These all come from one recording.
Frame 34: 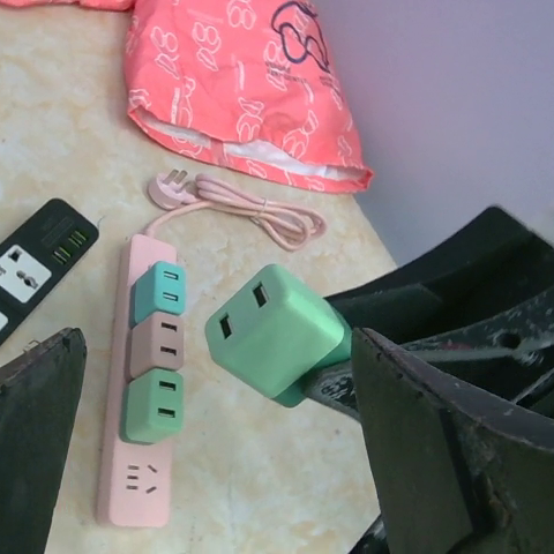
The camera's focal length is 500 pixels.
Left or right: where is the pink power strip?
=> Left
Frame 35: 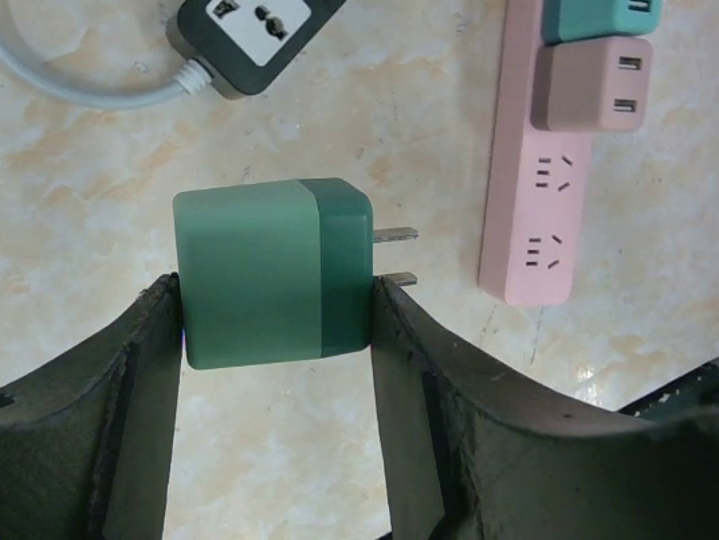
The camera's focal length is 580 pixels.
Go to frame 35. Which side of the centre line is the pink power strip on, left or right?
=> Right
